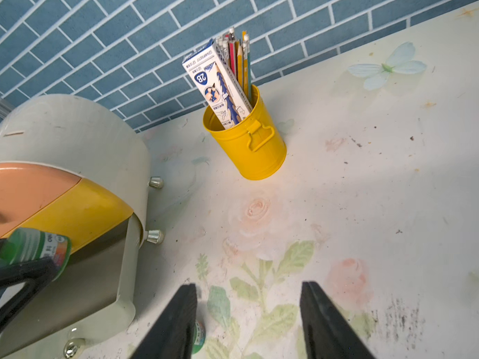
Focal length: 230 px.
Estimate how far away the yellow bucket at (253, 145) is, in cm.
34.3
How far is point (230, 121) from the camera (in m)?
0.34
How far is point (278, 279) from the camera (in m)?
0.29
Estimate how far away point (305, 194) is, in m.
0.34
